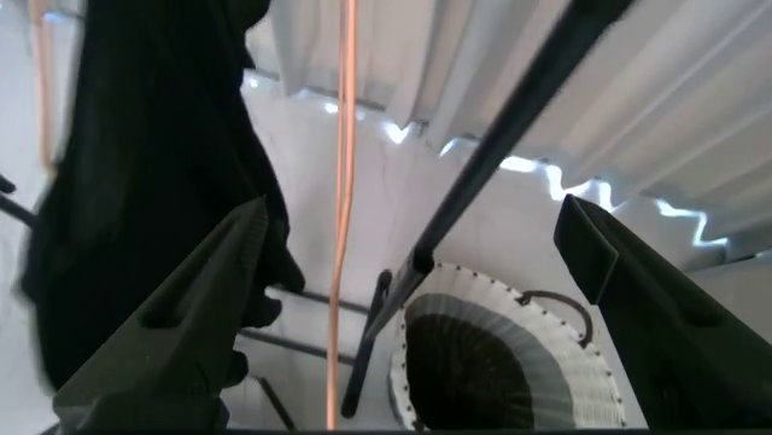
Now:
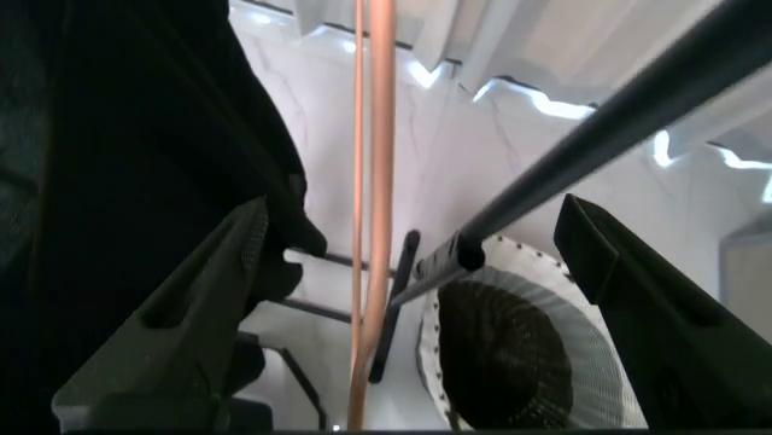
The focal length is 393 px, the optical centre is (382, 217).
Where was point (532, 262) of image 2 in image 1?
[487, 290]
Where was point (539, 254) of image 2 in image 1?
[492, 281]
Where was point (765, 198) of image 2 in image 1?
[695, 242]
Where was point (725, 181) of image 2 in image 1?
[662, 228]
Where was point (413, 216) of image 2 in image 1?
[386, 258]
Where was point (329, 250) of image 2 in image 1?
[307, 288]
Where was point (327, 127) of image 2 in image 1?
[308, 177]
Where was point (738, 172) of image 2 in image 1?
[672, 219]
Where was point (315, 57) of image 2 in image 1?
[298, 116]
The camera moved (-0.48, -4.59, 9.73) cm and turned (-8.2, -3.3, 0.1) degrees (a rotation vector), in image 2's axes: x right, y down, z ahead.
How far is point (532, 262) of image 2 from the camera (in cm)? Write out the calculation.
Match in image 1: (487, 290)
Lens distortion: small
With the camera's turn undone = (487, 290) rotated by (8.2, 3.3, -0.1) degrees = (510, 233)
Parallax in y = 233 - 262 = -29 px
Pixels from centre = 233 - 217 = 16 px
Depth = (focal length × move down - pixels from centre × move ahead) / parallax = (393 × (-4.59) - 16 × 9.73) / (-29) = (-1803.87 - 155.68) / (-29) = -1959.55 / (-29) = 67.6 cm
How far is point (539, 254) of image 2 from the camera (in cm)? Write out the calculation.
Match in image 1: (492, 281)
Lens distortion: small
With the camera's turn undone = (492, 281) rotated by (8.2, 3.3, -0.1) degrees = (515, 225)
Parallax in y = 225 - 254 = -29 px
Pixels from centre = 225 - 217 = 8 px
Depth = (focal length × move down - pixels from centre × move ahead) / parallax = (393 × (-4.59) - 8 × 9.73) / (-29) = (-1803.87 - 77.84) / (-29) = -1881.71 / (-29) = 64.9 cm
